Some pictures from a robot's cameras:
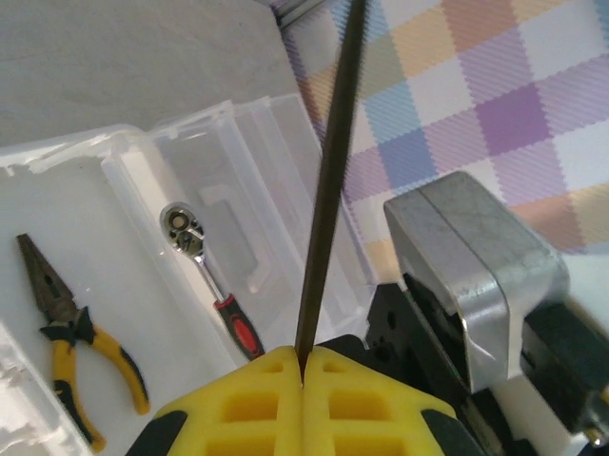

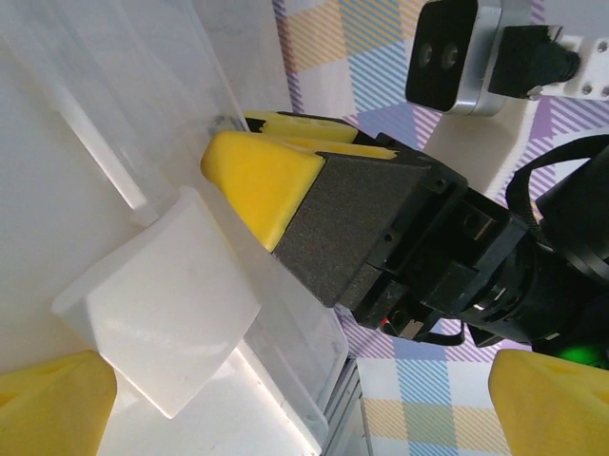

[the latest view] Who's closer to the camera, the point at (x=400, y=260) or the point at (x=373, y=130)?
It looks like the point at (x=400, y=260) is nearer.
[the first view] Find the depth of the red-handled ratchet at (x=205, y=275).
About 286 millimeters.
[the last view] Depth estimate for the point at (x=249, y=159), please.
Estimated at 124 millimeters.
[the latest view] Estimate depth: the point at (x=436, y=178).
Its depth is about 128 millimeters.
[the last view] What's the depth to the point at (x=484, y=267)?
Its depth is about 129 millimeters.
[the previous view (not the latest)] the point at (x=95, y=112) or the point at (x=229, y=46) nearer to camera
That's the point at (x=95, y=112).
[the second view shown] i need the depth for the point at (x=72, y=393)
The depth is 77 millimeters.
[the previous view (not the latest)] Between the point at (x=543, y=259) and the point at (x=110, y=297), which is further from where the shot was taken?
The point at (x=110, y=297).
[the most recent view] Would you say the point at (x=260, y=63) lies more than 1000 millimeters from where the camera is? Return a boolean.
false
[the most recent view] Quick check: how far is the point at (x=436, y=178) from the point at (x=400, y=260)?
I'd say 33 millimeters.
